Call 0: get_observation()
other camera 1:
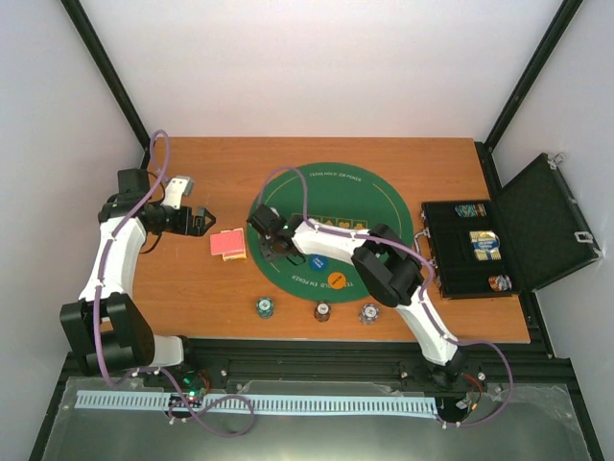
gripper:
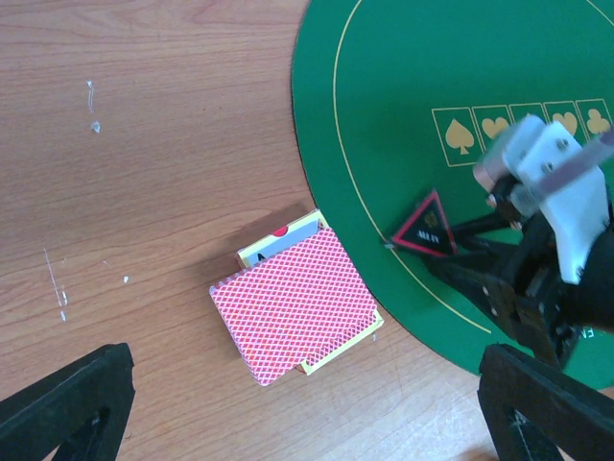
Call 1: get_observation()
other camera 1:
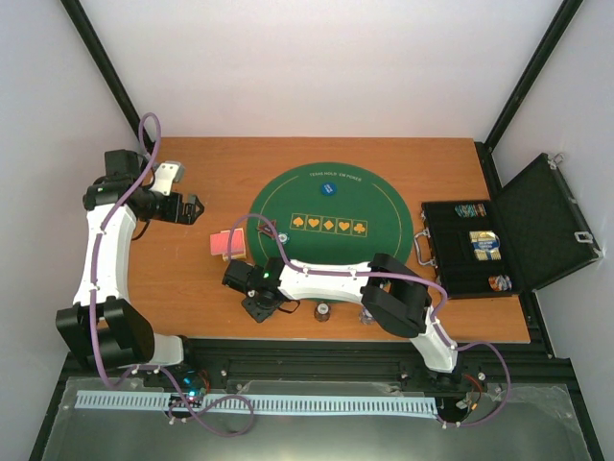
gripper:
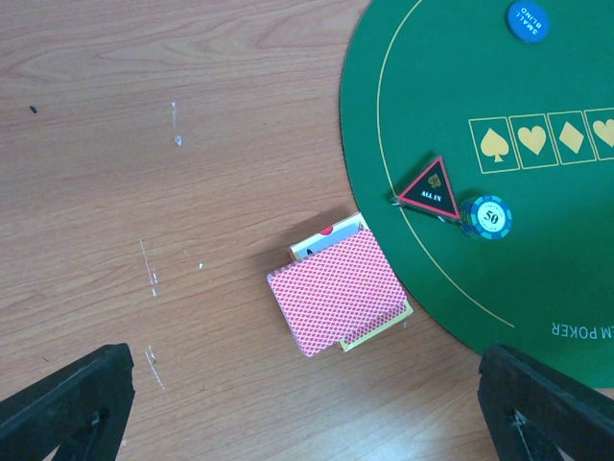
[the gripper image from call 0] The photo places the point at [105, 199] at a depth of 246 mm.
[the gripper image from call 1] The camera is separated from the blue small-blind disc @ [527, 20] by 390 mm.
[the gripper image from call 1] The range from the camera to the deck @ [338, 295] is 281 mm.
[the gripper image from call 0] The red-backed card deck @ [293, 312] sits 232 mm from the camera.
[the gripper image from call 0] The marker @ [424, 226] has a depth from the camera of 297 mm.
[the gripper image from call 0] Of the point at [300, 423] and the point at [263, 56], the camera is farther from the point at [263, 56].
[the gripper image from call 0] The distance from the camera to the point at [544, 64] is 389 mm.
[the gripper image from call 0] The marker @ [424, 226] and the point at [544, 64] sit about 249 mm from each other.
